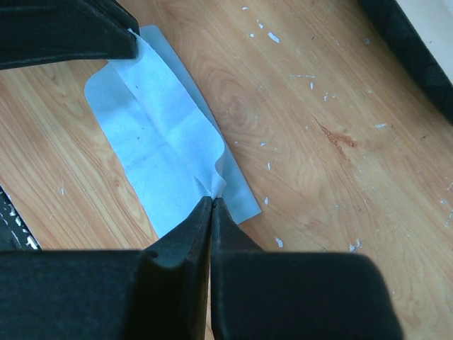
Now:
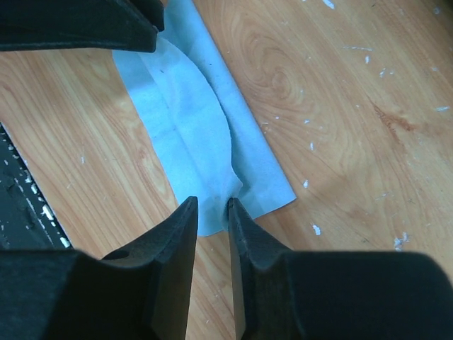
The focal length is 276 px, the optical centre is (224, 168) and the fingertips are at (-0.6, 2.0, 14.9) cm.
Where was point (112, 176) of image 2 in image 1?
[91, 205]
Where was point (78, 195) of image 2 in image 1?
[60, 225]
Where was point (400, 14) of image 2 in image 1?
[337, 45]
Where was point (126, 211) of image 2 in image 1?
[105, 236]
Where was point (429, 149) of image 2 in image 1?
[372, 162]
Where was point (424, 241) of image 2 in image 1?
[375, 246]
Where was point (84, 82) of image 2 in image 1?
[61, 120]
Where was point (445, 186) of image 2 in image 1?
[389, 195]
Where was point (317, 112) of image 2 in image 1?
[271, 135]
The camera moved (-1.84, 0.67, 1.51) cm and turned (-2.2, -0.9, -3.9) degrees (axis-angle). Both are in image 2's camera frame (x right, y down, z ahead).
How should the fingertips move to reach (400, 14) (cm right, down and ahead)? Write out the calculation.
In image 1: (337, 45)
Lens distortion: small
Corrected for the turn = (337, 45) rotated by (2.2, 0.9, 3.9) degrees = (353, 40)
Disparity in x = 353 - 400 = -47 px
Pixels from centre = 353 - 224 = 129 px
Depth = (focal length · move right - pixels from centre · move ahead) / disparity = (276 · (-1.84) - 129 · 1.51) / (-47) = (-507.84 - 194.79) / (-47) = -702.63 / (-47) = 14.9 cm
Right of the camera ≈ 9.6 cm
Down from the camera ≈ -8.4 cm
Offset = (right, down, depth) - fingertips = (9.6, -8.4, 14.9) - (-0.6, 2.0, 14.9) = (10.2, -10.4, 0.0) cm
Between the fingers? no
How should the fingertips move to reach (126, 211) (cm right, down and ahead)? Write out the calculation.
In image 1: (105, 236)
Lens distortion: small
Corrected for the turn = (105, 236) rotated by (2.2, 0.9, 3.9) degrees = (107, 217)
Disparity in x = 107 - 126 = -19 px
Pixels from centre = 107 - 224 = -117 px
Depth = (focal length · move right - pixels from centre · move ahead) / disparity = (276 · (-1.84) - (-117) · 1.51) / (-19) = (-507.84 - (-176.67)) / (-19) = -331.17 / (-19) = 17.4 cm
Right of the camera = (x - centre x) · depth / focal length = (126 - 224) · 17.4 / 276 = -6.2 cm
Down from the camera = (y - centre y) · depth / focal length = (211 - 168) · 17.4 / 276 = 2.7 cm
Offset = (right, down, depth) - fingertips = (-6.2, 2.7, 17.4) - (-0.6, 2.0, 14.9) = (-5.6, 0.7, 2.5) cm
Between the fingers? no
